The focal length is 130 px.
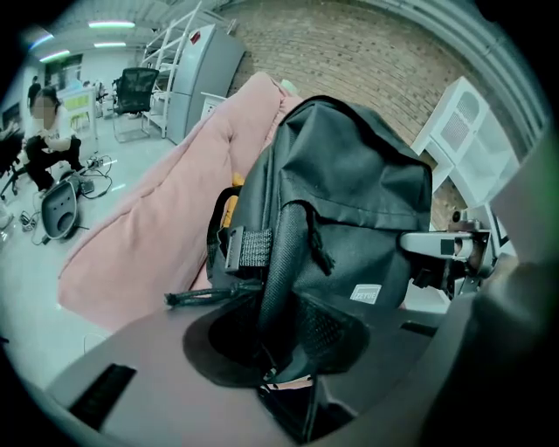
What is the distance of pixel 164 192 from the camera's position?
16.3 centimetres

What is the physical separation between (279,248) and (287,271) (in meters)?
0.019

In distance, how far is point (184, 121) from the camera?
3.592ft

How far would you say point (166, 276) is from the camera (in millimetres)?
134

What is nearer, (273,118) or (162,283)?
(162,283)

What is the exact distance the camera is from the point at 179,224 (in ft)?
0.541

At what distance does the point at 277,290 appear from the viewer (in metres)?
0.091

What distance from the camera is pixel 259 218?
0.108 m

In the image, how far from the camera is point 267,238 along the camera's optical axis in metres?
0.100

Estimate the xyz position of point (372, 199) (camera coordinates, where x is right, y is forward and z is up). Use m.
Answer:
(0.124, 0.149, 0.032)

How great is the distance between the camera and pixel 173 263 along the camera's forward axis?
14.5cm

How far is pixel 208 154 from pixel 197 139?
0.043m

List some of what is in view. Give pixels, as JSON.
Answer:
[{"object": "strap buckle", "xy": [238, 248]}]

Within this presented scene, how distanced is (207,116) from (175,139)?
1833mm

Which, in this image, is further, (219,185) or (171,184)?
(219,185)

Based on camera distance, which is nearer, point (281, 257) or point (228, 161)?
point (281, 257)

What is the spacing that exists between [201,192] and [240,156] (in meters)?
0.170

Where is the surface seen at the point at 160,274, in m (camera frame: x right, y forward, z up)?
(-0.148, 0.127, -0.064)
